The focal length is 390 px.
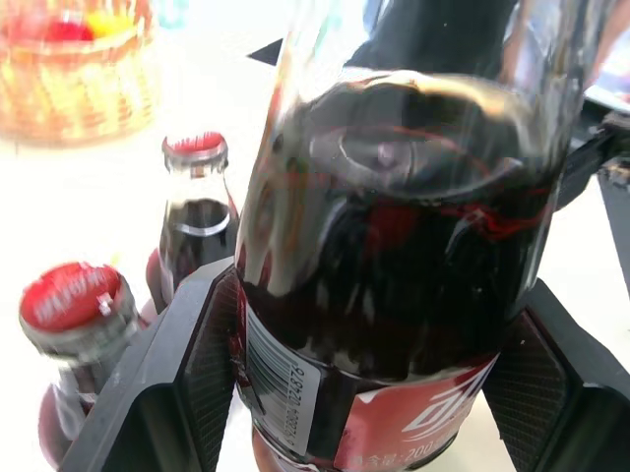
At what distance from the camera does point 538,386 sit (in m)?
0.064

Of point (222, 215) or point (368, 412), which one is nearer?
point (368, 412)

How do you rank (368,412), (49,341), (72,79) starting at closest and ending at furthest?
(368,412)
(49,341)
(72,79)

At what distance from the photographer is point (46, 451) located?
15.2 cm

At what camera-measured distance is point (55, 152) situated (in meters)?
0.392

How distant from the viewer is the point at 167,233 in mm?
192

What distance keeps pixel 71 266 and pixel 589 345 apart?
0.131 metres

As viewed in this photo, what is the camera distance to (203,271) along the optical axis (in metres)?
0.085

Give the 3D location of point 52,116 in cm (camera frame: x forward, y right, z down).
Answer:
(37.1, -25.6, -11.8)

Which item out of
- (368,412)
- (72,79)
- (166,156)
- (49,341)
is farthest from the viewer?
(72,79)

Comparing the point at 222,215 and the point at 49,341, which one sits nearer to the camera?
the point at 49,341

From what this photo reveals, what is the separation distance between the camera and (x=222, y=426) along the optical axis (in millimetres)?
76

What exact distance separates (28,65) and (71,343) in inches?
13.32

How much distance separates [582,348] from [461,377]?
2.0 centimetres

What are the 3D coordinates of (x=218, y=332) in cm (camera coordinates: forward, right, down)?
(7.3, -1.8, 1.8)

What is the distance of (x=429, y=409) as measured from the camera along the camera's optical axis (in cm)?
6.4

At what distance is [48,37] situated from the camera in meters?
0.404

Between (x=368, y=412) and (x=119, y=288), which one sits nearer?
(x=368, y=412)

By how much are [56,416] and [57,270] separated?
78 mm

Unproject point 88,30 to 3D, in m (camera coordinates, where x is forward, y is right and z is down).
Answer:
(0.425, -0.254, -0.231)

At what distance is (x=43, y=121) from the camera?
0.372 m
